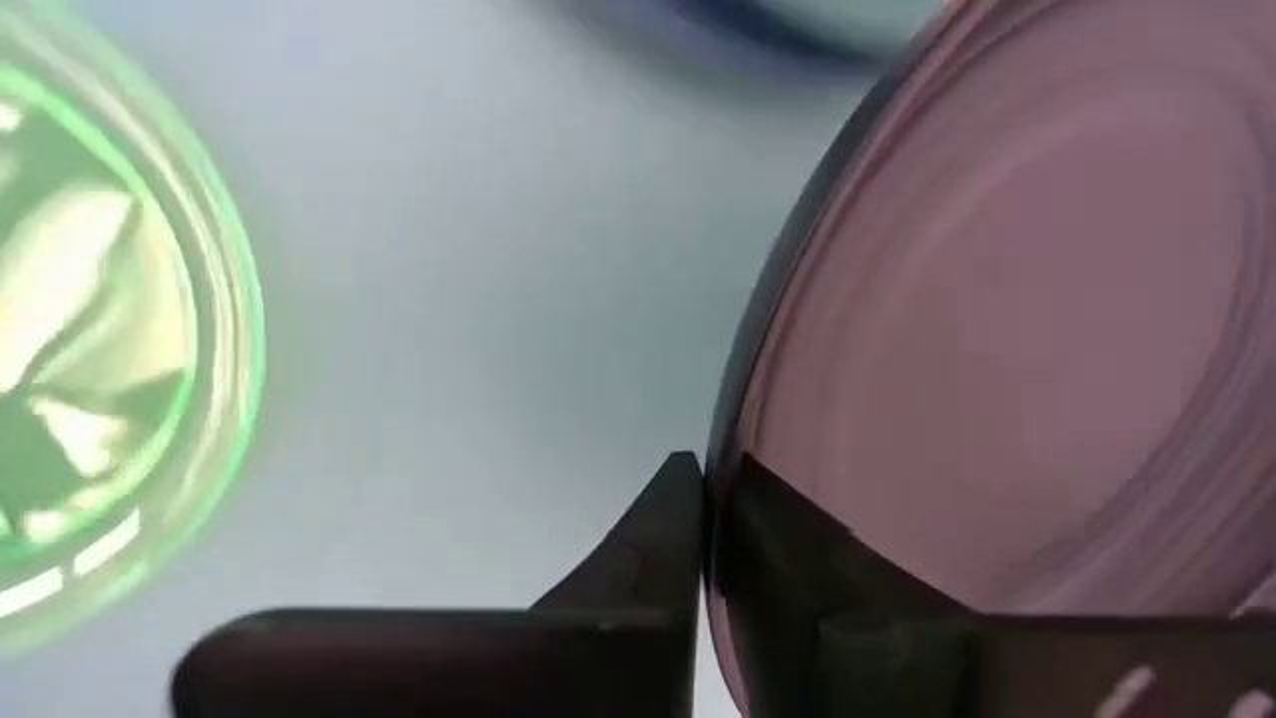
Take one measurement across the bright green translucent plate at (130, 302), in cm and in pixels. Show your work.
True size ≈ 12.7 cm
Opposite edges: (131, 70), (131, 587)
Size in pixels = 587 - 70 = 517 px
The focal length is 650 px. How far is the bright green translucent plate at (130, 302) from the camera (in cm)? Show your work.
Depth = focal length * true size / size in pixels = 650 * 12.7 / 517 = 16.0 cm
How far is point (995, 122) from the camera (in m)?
0.101
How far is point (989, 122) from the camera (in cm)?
10.0
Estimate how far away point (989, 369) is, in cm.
12.0
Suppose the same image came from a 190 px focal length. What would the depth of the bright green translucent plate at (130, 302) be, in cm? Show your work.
Depth = focal length * true size / size in pixels = 190 * 12.7 / 517 = 4.7 cm
